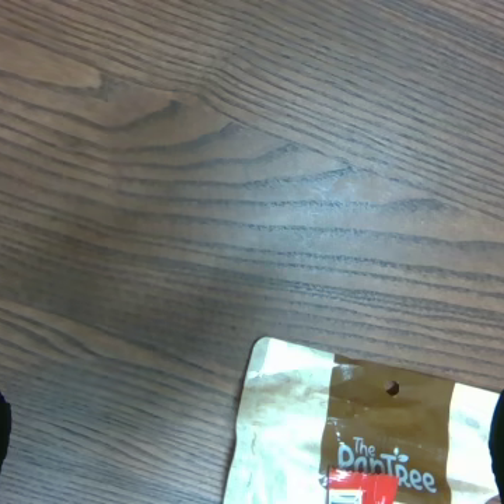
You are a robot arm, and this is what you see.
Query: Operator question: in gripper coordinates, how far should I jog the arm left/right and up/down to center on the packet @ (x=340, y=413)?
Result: 2.1 inches right; 4.5 inches down
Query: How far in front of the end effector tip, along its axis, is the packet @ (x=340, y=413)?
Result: ~4.4 inches
